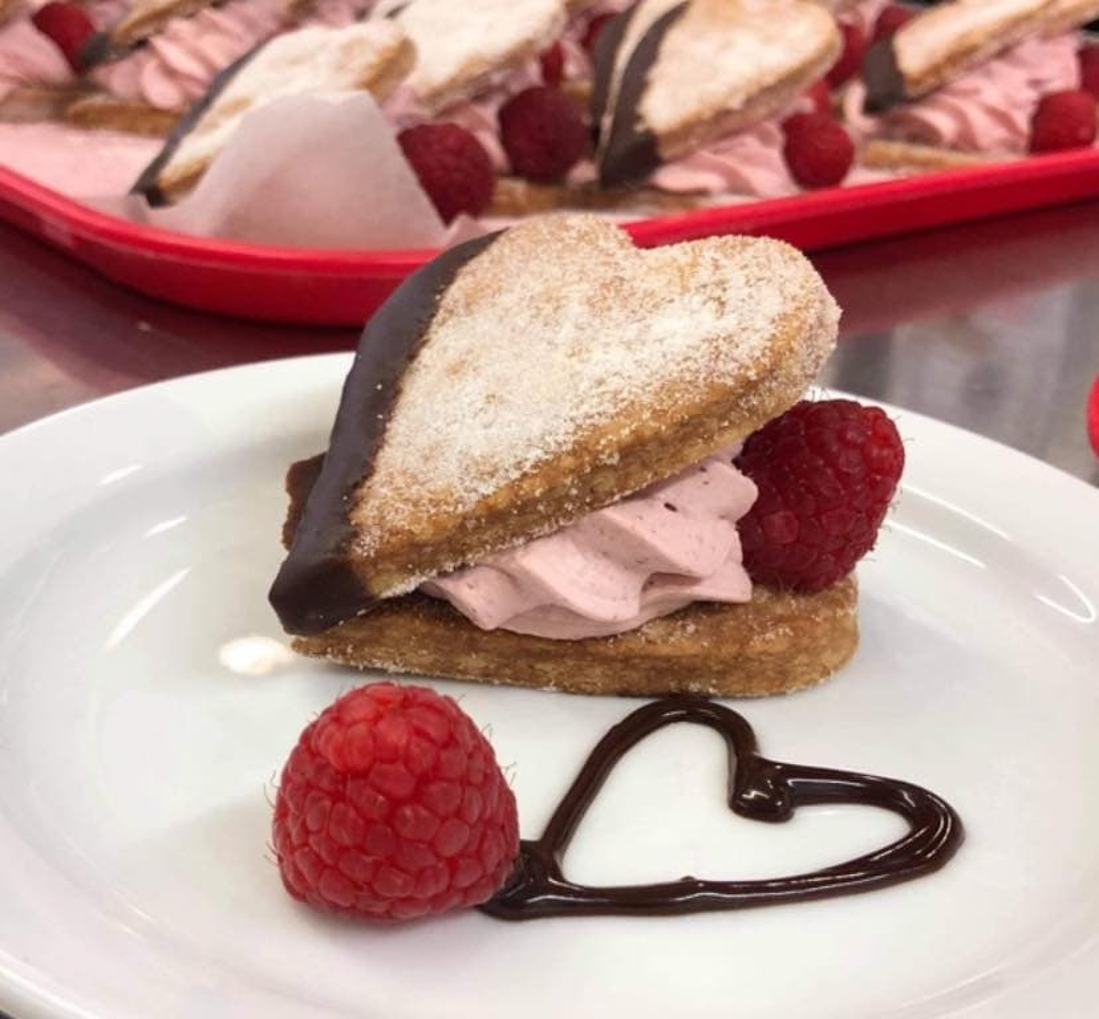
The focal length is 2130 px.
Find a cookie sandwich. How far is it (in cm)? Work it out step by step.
Location: (579, 471)
Edge pixels: (287, 530), (897, 445)
Size in the image = √((897 - 287)² + (530 - 445)²) = 616 px
Actual size ≈ 7.0 cm
Depth = focal length × actual size / size in the image = 2130 × 7.0 / 616 = 24.2 cm
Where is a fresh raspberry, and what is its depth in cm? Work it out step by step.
Location: (394, 808)
Edge pixels: (278, 795), (516, 824)
Size in the image = √((516 - 278)² + (824 - 795)²) = 240 px
Actual size ≈ 2.3 cm
Depth = focal length × actual size / size in the image = 2130 × 2.3 / 240 = 20.4 cm
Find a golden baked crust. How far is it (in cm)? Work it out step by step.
Location: (620, 661)
Edge pixels: (297, 649), (855, 645)
Size in the image = √((855 - 297)² + (649 - 645)²) = 558 px
Actual size ≈ 6.4 cm
Depth = focal length × actual size / size in the image = 2130 × 6.4 / 558 = 24.4 cm
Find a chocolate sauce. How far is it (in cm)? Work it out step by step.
Location: (743, 800)
Edge pixels: (520, 844), (951, 808)
Size in the image = √((951 - 520)² + (844 - 808)²) = 433 px
Actual size ≈ 4.5 cm
Depth = focal length × actual size / size in the image = 2130 × 4.5 / 433 = 22.1 cm
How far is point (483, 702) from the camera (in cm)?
24.3
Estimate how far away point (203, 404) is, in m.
0.28
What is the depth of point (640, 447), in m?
0.23
